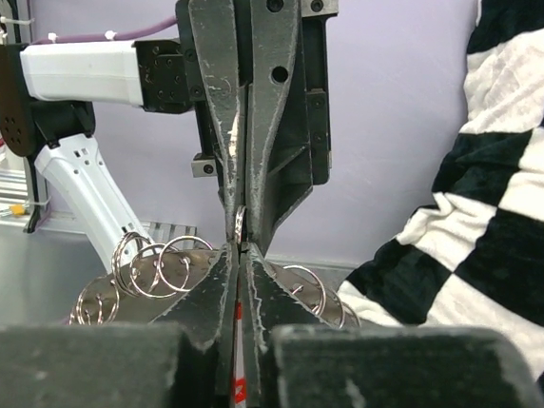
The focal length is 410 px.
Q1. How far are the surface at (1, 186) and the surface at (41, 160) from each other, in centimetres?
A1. I'd say 45.8 cm.

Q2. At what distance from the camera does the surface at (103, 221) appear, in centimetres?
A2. Looks like 45.5 cm.

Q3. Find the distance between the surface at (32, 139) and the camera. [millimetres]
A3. Around 432 mm.

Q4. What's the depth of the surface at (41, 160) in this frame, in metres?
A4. The camera is 0.447 m from the surface at (41, 160).

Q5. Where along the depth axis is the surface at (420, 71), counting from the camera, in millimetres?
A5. The depth is 706 mm.

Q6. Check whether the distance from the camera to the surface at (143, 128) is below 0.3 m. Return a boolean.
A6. False

